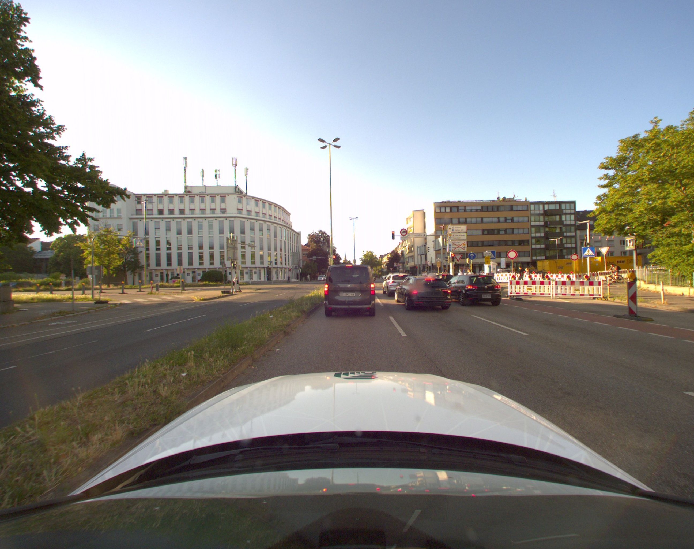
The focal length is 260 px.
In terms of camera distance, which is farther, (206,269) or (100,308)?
(206,269)

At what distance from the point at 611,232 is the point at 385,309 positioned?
2261 cm

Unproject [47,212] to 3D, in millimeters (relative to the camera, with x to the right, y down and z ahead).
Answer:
(-14696, -2891, 12553)

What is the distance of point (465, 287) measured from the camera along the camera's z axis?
11.9 m

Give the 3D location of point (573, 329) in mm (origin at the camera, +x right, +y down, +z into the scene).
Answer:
(5767, 1449, 6753)

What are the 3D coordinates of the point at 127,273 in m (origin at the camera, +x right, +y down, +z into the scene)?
(-50.50, 0.14, 58.35)

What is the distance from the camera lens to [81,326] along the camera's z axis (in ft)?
31.6

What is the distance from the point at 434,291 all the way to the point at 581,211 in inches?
3360

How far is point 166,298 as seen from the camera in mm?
24315

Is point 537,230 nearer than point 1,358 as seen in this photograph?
No

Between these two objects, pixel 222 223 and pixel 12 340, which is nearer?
pixel 12 340

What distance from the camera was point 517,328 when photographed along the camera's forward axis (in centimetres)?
693

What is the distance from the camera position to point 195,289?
3738cm

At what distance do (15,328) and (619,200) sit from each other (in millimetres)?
30481

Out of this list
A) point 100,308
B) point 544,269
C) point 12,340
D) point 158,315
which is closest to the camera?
point 12,340

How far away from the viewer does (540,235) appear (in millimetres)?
63476

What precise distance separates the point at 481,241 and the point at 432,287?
60696mm

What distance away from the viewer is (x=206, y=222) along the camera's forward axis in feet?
200

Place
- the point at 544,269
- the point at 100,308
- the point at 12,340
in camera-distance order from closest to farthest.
the point at 12,340 → the point at 100,308 → the point at 544,269

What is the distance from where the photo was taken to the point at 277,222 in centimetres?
7119

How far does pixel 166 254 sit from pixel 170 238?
3.99m

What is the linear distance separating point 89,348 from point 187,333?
1929 mm

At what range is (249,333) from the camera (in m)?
5.52
